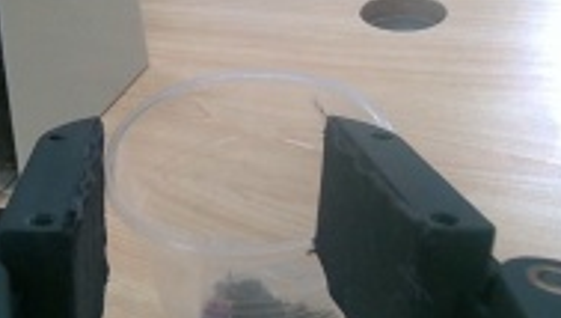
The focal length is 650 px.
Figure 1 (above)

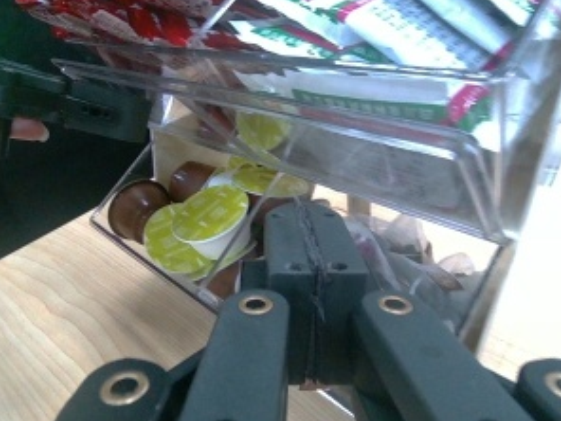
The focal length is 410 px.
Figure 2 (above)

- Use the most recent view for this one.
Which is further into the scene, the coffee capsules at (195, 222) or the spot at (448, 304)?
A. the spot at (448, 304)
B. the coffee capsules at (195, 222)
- B. the coffee capsules at (195, 222)
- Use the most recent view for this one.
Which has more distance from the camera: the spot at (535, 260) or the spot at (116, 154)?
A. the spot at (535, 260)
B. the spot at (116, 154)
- B. the spot at (116, 154)
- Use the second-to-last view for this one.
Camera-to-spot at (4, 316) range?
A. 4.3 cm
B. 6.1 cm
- B. 6.1 cm
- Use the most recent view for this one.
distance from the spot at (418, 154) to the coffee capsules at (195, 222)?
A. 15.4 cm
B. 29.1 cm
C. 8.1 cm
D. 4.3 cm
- A. 15.4 cm
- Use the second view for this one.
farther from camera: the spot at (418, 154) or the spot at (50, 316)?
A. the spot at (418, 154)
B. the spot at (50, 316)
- B. the spot at (50, 316)
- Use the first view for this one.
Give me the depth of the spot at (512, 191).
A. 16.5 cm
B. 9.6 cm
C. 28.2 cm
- C. 28.2 cm
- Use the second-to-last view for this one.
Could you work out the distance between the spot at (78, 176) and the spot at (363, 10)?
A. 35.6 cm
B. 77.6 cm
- A. 35.6 cm
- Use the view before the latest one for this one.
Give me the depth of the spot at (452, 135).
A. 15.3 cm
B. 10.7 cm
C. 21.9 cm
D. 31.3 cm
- D. 31.3 cm
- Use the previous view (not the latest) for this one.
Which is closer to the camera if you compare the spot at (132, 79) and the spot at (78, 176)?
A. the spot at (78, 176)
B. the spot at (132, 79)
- A. the spot at (78, 176)
